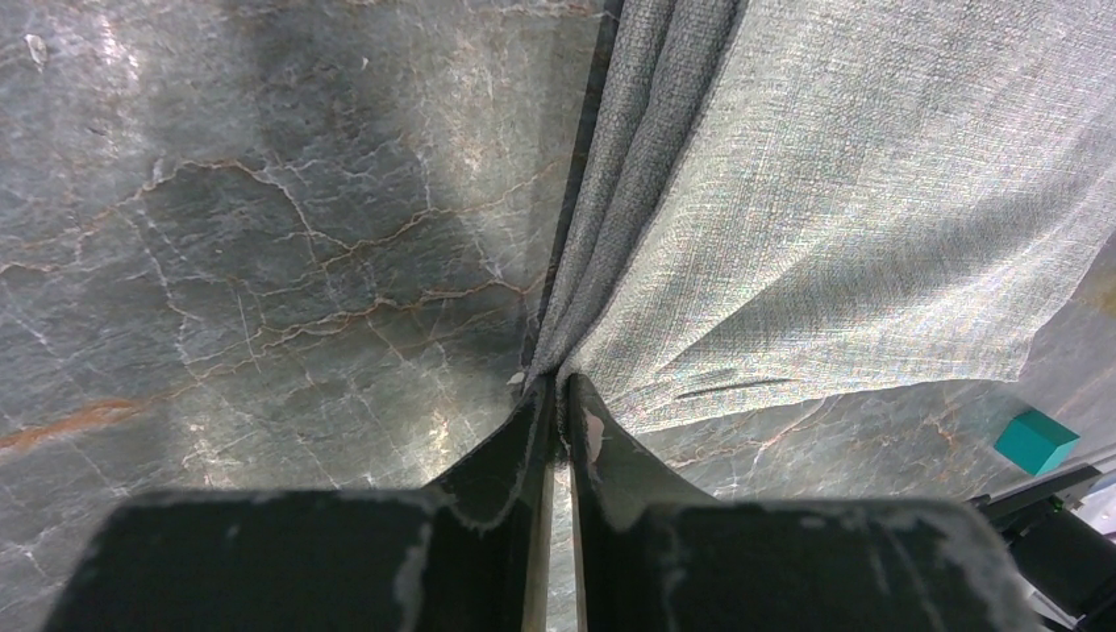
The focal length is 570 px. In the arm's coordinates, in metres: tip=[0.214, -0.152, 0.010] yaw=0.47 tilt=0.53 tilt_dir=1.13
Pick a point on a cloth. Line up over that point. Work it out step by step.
Cloth: pixel (842, 227)
Going straight down, the gripper lands at: (551, 377)
Offset right in the picture: about 0.094 m
Offset up in the picture: about 0.028 m
Picture right, in the arm's axes = (cos(yaw), sin(yaw)) = (cos(0.47), sin(0.47)) = (0.892, 0.453)
Picture up, in the arm's axes = (-sin(yaw), cos(yaw)) = (-0.453, 0.892)
Move = offset right * picture right + offset up * picture up = 0.094 * (0.892, 0.453) + 0.028 * (-0.453, 0.892) = (0.071, 0.068) m
New position = tip + move = (0.214, -0.152) + (0.071, 0.068) = (0.285, -0.084) m
Length of the move = sqrt(0.071^2 + 0.068^2) = 0.098 m
Lined up before moving (within 0.02 m)? 0.098 >= 0.02, so no
